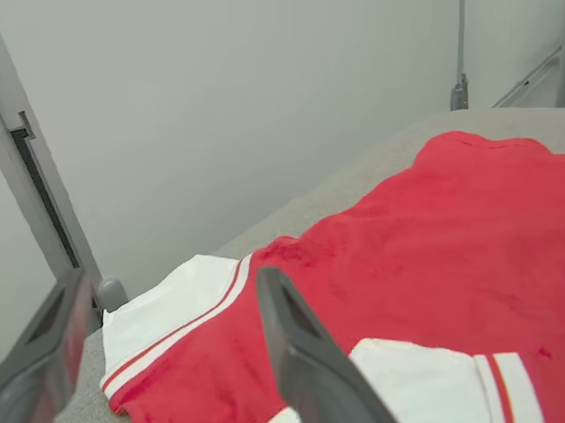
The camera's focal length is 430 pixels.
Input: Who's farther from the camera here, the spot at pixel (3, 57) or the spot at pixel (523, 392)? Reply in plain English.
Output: It's the spot at pixel (3, 57).
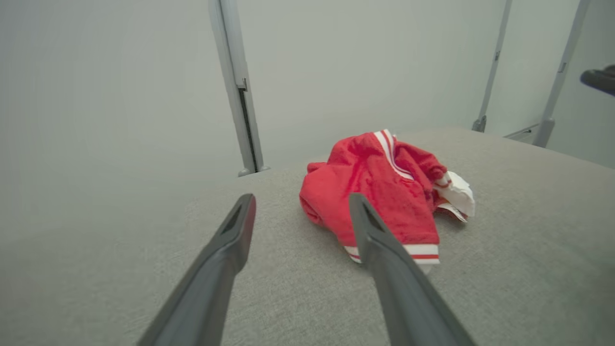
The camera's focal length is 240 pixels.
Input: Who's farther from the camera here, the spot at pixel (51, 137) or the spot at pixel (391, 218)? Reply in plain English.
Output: It's the spot at pixel (51, 137).
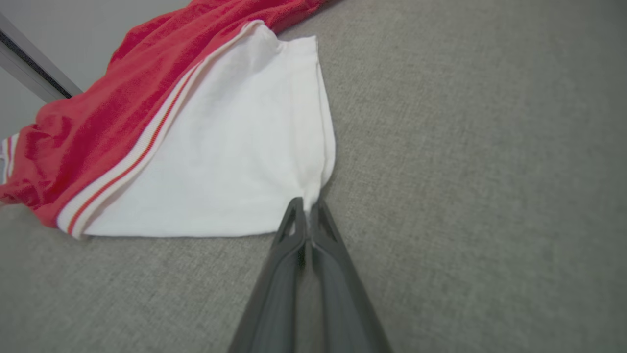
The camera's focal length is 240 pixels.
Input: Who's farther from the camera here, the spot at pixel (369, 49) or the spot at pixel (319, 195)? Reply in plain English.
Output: It's the spot at pixel (369, 49).
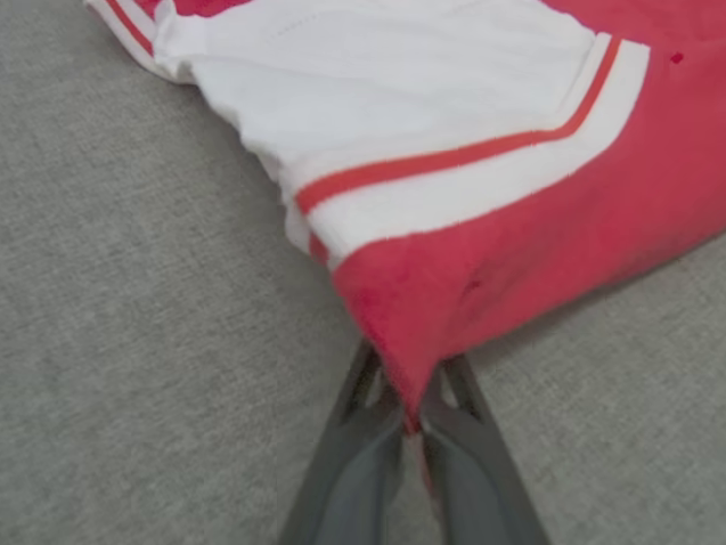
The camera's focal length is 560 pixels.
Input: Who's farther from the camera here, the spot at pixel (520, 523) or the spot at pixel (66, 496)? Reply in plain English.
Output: It's the spot at pixel (66, 496).
